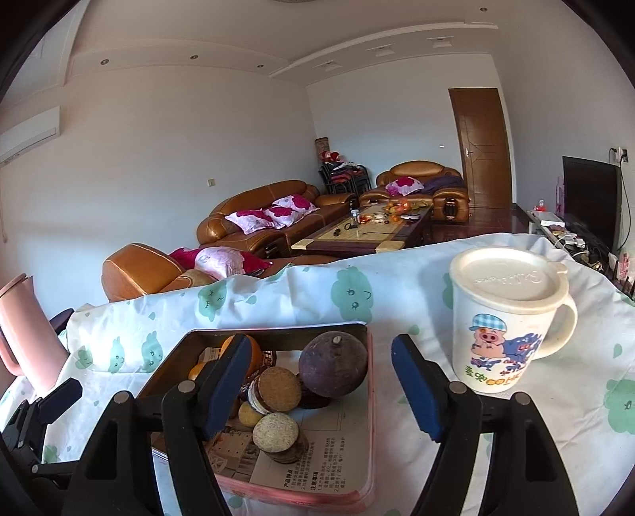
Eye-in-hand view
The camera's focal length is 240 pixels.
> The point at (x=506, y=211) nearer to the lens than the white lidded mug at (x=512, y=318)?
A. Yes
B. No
B
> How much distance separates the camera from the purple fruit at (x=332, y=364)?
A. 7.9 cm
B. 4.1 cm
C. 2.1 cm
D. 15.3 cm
D
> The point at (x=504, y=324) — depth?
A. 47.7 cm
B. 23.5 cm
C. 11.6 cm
C
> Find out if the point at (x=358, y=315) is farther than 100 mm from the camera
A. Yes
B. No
A
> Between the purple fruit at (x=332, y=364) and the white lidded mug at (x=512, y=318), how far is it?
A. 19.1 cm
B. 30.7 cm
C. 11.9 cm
C
